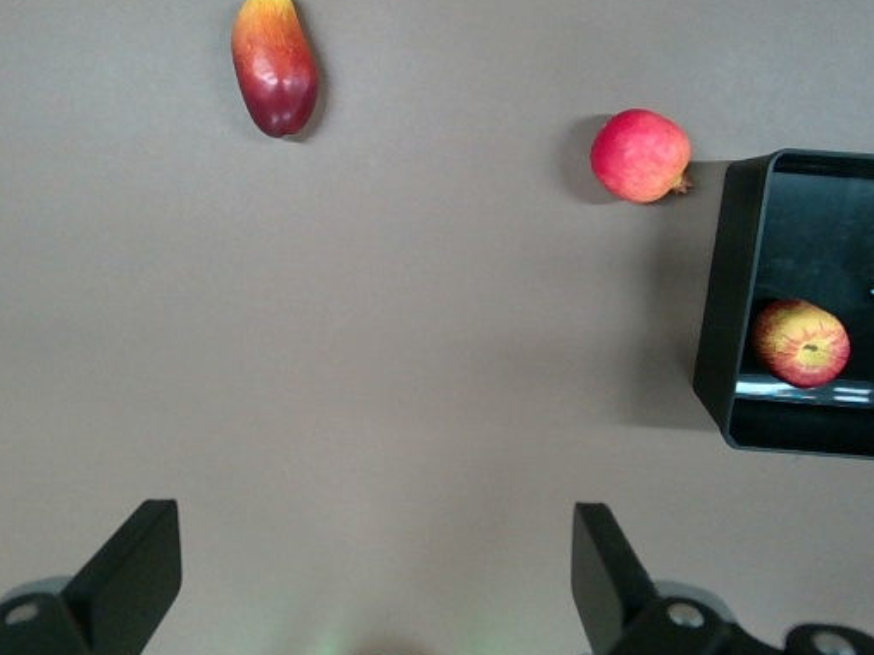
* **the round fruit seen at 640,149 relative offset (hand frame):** right: 18.7 cm, then up: 13.8 cm, then forward: 38.1 cm
